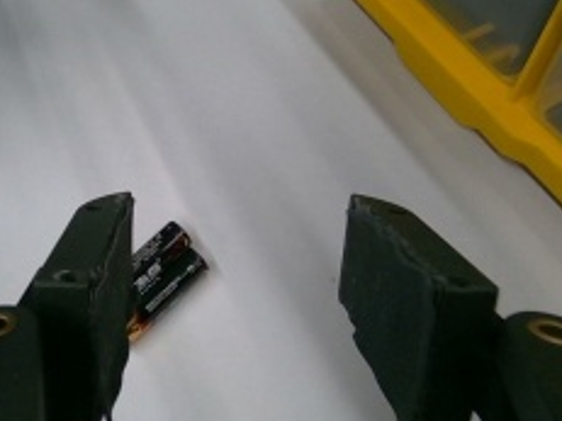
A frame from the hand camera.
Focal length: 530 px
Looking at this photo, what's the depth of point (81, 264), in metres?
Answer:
0.073 metres
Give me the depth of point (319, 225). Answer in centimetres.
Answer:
24.1 centimetres
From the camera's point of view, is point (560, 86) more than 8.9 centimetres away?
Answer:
yes
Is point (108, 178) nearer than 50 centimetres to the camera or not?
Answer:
yes
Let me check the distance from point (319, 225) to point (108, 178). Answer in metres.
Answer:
0.106 metres
